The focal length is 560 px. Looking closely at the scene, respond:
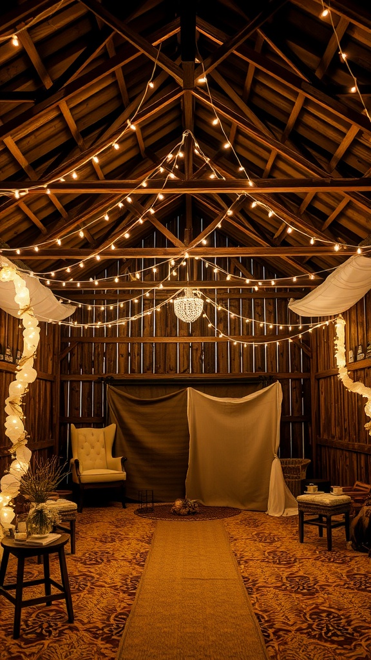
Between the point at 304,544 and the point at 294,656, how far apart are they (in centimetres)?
302

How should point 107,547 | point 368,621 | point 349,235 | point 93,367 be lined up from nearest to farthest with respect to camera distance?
point 368,621 < point 107,547 < point 349,235 < point 93,367

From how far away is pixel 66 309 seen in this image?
841cm

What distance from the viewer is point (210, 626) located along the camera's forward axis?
12.2ft

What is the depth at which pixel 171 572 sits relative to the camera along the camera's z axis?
5094 millimetres

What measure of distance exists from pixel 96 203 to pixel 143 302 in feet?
11.0

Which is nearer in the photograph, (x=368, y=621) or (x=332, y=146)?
(x=368, y=621)

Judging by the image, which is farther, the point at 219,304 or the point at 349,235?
the point at 219,304

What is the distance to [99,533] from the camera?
6.80 metres

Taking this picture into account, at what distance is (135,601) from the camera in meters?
4.25

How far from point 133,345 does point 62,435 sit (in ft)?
6.57

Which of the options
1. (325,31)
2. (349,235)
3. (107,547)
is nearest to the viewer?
(325,31)

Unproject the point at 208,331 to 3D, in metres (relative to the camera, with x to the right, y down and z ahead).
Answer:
(0.41, 0.03, 10.21)

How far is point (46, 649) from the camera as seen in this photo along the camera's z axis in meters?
3.45

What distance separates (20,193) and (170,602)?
3.97m

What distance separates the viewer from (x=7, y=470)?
6172 millimetres

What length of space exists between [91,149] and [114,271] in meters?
4.68

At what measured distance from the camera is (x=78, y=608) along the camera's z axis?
13.7 ft

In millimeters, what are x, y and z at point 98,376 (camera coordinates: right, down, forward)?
(-1547, 828, 9984)

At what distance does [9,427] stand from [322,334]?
18.9ft

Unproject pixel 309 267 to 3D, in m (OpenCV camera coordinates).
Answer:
(2.01, -1.01, 9.15)

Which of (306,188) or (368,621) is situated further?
(306,188)

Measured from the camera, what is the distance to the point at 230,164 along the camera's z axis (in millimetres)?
8156
